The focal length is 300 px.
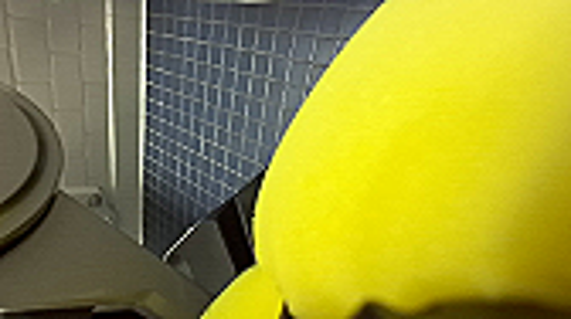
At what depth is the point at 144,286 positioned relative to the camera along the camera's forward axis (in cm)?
20.9

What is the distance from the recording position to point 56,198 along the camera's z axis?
0.206 m

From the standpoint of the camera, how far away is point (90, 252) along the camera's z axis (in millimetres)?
201

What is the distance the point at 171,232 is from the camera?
1071mm

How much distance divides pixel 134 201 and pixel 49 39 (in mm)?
601

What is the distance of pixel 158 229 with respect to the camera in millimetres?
1130

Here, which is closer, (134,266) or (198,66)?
(134,266)

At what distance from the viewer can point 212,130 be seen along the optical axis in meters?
0.831

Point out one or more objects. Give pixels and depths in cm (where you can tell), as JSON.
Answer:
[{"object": "blue mosaic floor", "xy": [205, 110], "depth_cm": 83.6}, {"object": "sponge", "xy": [426, 171]}]

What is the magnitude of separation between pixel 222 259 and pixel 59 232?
0.277 m

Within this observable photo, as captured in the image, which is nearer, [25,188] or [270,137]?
[25,188]

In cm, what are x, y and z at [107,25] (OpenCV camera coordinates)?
(-50.8, -40.9, 88.1)

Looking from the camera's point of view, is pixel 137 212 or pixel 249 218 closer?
pixel 249 218

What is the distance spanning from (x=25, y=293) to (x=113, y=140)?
0.941 meters

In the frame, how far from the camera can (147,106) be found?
102.2cm

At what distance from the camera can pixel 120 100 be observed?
0.981m

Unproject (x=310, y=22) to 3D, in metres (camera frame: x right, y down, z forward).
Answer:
(0.067, -0.280, 0.591)

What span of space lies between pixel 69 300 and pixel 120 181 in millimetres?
994
